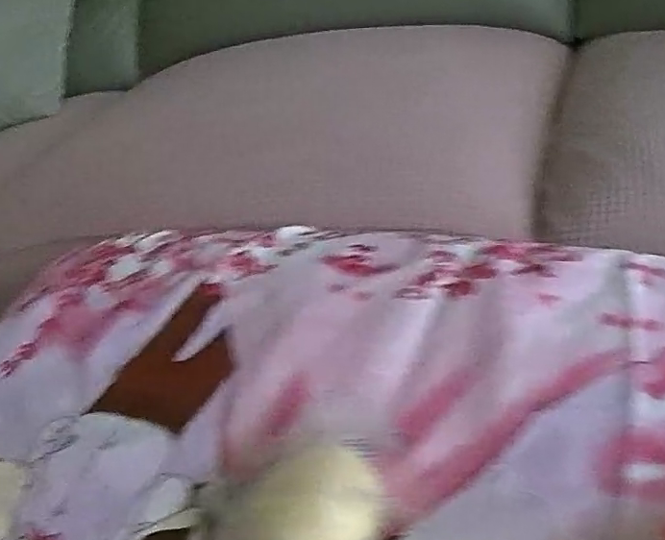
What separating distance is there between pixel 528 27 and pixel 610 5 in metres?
0.128

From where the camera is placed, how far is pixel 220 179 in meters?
0.543

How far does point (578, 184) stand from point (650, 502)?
294mm

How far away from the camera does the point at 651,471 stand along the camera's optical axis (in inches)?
8.29

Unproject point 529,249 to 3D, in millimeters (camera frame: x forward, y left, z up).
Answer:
(351, -119, 15)

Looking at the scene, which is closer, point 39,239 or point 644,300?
point 644,300

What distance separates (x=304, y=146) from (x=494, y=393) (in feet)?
1.165

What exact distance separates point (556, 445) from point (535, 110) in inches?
17.95

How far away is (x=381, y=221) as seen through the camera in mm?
435

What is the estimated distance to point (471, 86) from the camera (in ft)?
2.013

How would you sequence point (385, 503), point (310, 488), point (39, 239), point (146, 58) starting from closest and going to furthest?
point (310, 488)
point (385, 503)
point (39, 239)
point (146, 58)

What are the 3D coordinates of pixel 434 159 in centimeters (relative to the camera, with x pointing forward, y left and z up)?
(49.3, -8.3, 9.6)

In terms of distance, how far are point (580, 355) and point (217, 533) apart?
0.193 metres

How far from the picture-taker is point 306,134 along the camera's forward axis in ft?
1.886

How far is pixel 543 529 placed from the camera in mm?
205

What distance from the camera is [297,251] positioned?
398 mm

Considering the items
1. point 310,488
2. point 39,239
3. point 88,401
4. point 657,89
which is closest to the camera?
point 310,488

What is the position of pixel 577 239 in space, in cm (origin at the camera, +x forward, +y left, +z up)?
(39.1, -16.9, 2.6)

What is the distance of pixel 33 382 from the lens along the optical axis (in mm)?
358

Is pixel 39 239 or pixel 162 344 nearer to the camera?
pixel 162 344

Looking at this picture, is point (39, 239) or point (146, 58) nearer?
point (39, 239)

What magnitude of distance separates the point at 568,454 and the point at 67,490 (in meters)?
0.252

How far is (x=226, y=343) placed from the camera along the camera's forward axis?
336 mm
